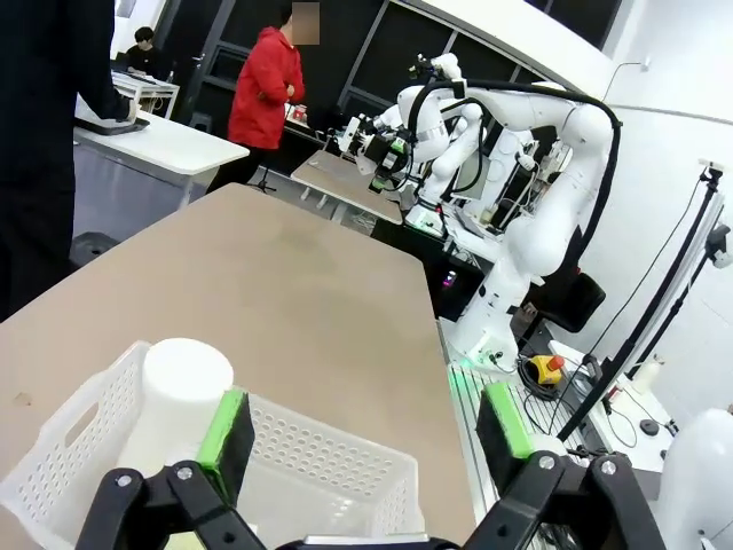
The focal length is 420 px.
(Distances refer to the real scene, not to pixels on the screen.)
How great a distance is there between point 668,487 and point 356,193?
1.994 metres

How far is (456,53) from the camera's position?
4158mm

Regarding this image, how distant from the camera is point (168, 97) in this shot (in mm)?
3754

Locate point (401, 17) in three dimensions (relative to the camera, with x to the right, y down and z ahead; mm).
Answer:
(408, -2940, 3971)

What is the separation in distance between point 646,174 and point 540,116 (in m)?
3.032

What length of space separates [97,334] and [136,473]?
0.413 m

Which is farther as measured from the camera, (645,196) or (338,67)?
(338,67)

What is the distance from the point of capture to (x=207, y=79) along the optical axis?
4.490m

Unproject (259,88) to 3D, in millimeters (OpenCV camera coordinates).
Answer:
(-588, -1075, 2096)

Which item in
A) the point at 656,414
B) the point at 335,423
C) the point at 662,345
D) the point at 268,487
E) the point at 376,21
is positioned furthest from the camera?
the point at 376,21

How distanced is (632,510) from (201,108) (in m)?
5.545

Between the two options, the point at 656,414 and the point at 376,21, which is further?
the point at 376,21

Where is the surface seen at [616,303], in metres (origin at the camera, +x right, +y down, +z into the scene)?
(2.076, 0.176, 2.989)

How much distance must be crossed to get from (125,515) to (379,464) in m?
0.326

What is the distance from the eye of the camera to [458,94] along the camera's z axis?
900 millimetres

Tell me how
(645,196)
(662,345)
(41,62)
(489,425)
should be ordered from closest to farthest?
(489,425)
(41,62)
(662,345)
(645,196)

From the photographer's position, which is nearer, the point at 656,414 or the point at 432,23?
the point at 656,414

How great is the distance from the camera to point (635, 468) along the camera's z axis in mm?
828

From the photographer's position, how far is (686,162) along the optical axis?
251.5 centimetres

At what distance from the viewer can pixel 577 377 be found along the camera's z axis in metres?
1.126

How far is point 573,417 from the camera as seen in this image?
0.908 meters

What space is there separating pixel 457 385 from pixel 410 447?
48.4 centimetres

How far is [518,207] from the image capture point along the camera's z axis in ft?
15.914
